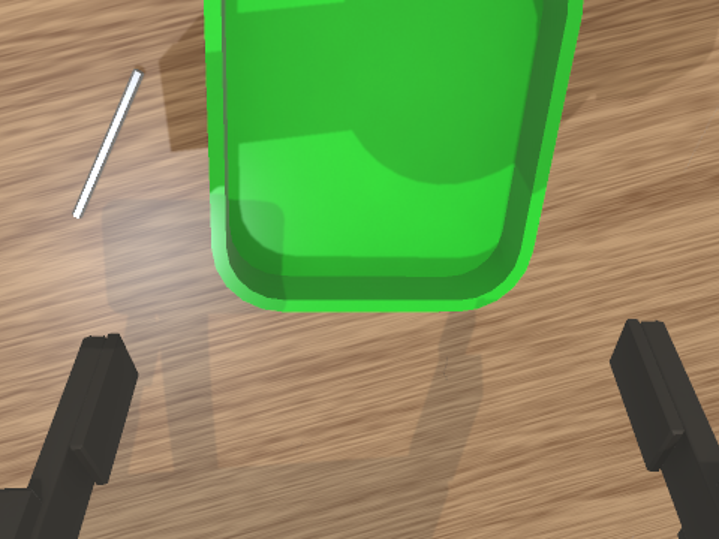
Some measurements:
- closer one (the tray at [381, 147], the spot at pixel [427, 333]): the tray at [381, 147]
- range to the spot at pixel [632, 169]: 0.210 metres
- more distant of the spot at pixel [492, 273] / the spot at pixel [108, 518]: the spot at pixel [108, 518]
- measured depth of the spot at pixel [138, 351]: 0.215 metres
